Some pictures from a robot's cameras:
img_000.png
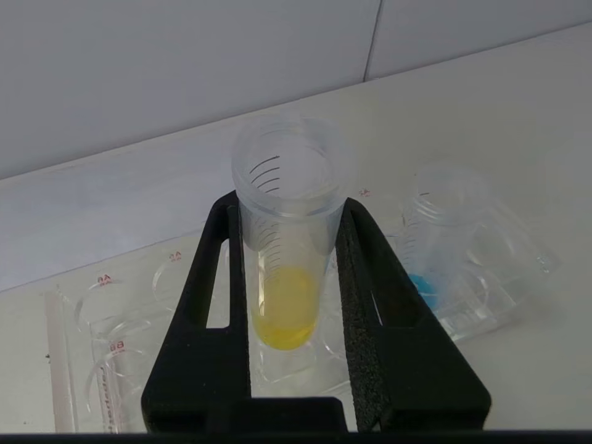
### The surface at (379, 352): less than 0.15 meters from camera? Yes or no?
yes

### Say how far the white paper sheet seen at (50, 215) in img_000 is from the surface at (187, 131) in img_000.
0.136 meters

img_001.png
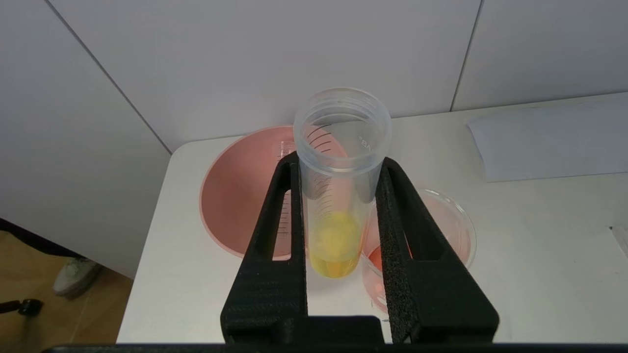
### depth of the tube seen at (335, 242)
0.137 meters

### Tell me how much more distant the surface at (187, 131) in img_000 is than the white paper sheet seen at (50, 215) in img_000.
0.066 meters

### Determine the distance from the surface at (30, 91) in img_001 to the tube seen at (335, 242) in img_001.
0.438 meters

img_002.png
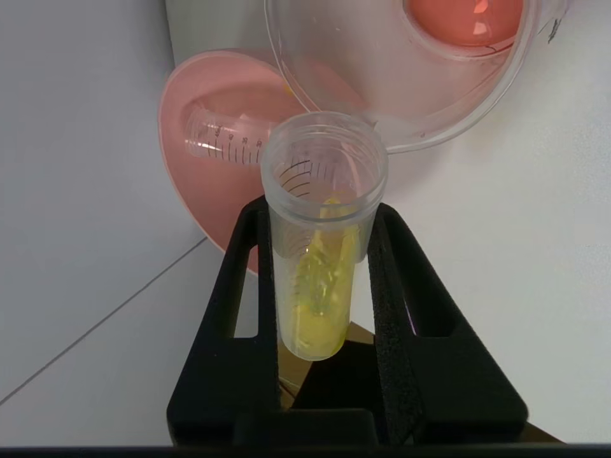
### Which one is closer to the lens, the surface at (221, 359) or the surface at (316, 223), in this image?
the surface at (221, 359)

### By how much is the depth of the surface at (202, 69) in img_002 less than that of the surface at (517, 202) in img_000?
0.111 meters

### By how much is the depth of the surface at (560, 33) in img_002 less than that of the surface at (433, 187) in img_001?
0.176 meters

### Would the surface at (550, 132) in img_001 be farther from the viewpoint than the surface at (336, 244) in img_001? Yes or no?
yes

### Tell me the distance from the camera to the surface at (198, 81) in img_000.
0.335 meters

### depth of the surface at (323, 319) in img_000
0.253 meters

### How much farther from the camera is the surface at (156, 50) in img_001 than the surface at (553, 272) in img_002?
0.090 meters

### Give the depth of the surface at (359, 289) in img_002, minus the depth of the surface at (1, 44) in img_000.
0.102 meters

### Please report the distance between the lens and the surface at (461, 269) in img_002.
0.282 meters

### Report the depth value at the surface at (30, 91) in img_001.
0.374 meters

